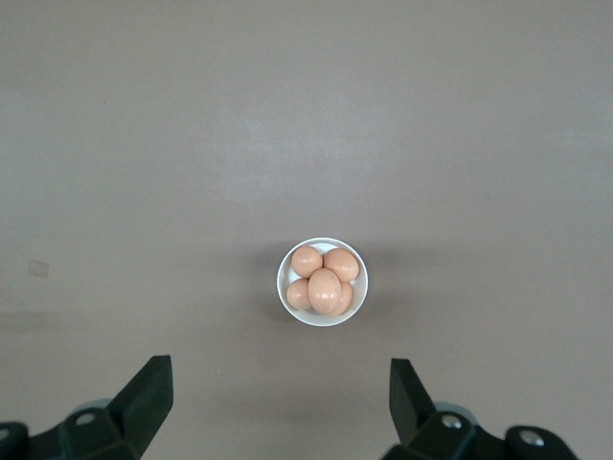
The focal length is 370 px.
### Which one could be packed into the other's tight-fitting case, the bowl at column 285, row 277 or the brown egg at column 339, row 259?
The brown egg.

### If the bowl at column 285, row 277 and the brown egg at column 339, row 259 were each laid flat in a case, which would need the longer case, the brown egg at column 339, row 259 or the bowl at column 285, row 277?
The bowl.

